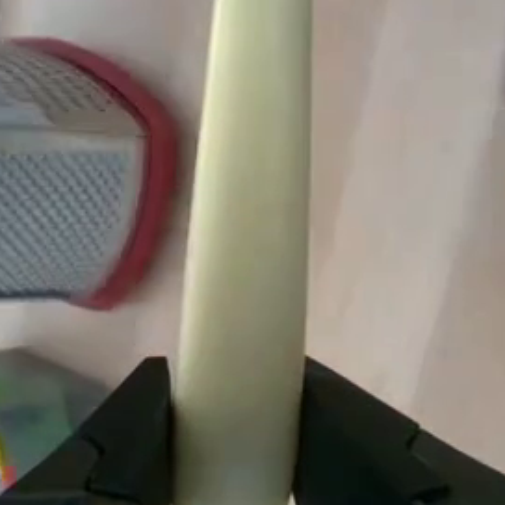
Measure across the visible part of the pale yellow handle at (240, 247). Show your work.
Actual size: about 1.7 cm
Endpoints: (189, 243), (307, 254)
Size in pixels = sqrt((307 - 189)^2 + (254 - 243)^2) = 119 px
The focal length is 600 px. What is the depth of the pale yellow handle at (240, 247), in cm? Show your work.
Distance = focal length * actual size / size in pixels = 600 * 1.7 / 119 = 8.6 cm
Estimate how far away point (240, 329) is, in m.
0.083
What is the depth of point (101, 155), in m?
0.248
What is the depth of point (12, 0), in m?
0.349
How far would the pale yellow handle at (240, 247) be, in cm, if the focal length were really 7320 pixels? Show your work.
Distance = focal length * actual size / size in pixels = 7320 * 1.7 / 119 = 104.6 cm
